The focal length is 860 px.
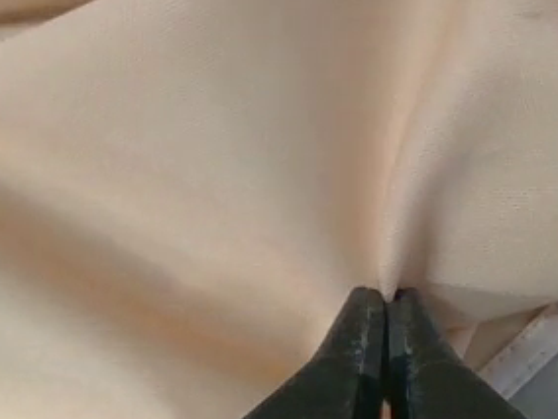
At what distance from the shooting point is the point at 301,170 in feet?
0.479

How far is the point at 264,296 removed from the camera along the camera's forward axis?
0.153m

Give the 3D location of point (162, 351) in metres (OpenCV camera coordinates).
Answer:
(-0.020, 0.025, 0.155)

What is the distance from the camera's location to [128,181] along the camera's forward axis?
15.7 centimetres

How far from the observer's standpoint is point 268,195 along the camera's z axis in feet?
0.485

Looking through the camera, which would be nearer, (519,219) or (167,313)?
(519,219)

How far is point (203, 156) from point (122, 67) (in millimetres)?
21

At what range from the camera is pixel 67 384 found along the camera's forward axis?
0.523 ft

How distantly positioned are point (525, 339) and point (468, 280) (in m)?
0.021

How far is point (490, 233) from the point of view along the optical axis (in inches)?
5.31

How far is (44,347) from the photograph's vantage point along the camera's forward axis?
0.521 ft

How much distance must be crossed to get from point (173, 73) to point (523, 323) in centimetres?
7.5

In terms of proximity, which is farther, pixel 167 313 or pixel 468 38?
pixel 167 313

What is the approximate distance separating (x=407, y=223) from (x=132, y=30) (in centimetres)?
5.8

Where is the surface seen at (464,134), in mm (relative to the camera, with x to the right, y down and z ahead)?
(30, -12, 133)

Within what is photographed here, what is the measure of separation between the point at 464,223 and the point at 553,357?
0.111ft

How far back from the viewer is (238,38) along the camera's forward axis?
0.145 meters

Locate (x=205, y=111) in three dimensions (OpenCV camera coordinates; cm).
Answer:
(-1.2, -1.7, 14.9)

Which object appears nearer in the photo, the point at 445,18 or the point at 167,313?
the point at 445,18

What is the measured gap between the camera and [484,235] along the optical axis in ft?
0.444
